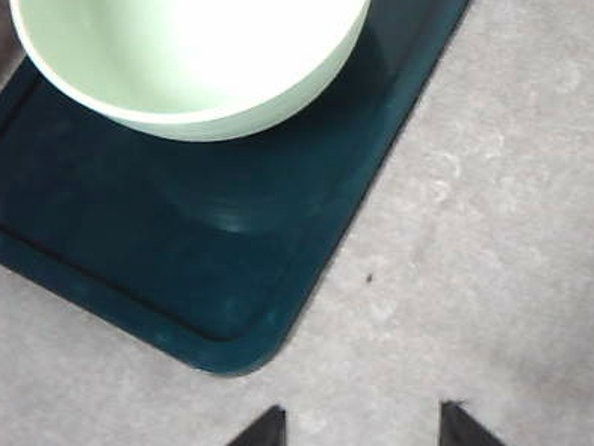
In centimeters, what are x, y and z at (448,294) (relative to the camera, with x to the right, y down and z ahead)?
(5.8, 2.7, 26.0)

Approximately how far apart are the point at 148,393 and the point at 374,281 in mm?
97

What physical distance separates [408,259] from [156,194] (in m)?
0.108

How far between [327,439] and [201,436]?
1.88 inches

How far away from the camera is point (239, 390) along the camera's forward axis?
0.859ft

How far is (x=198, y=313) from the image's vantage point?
270 mm

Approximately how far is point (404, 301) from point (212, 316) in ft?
0.246

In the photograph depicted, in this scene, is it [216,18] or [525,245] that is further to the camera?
[216,18]

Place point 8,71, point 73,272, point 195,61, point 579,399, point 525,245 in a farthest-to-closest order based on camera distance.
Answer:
1. point 8,71
2. point 195,61
3. point 73,272
4. point 525,245
5. point 579,399

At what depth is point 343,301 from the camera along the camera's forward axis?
26.6cm

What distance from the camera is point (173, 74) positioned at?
30.1 centimetres

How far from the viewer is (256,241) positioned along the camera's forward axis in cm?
27.6

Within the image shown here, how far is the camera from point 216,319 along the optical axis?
0.268 metres

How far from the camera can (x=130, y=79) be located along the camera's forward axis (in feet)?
0.950

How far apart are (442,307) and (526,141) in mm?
77

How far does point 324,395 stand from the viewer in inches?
10.07

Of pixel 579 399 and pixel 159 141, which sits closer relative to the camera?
pixel 579 399

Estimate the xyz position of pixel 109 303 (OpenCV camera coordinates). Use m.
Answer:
(-0.073, 0.032, 0.275)

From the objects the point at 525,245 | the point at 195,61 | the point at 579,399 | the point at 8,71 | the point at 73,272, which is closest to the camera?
the point at 579,399

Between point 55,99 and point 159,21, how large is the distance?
5.6 centimetres

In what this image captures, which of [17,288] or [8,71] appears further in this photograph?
[8,71]

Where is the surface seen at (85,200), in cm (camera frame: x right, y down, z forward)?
(-8.7, -0.9, 29.5)

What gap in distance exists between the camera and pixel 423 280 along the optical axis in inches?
10.35
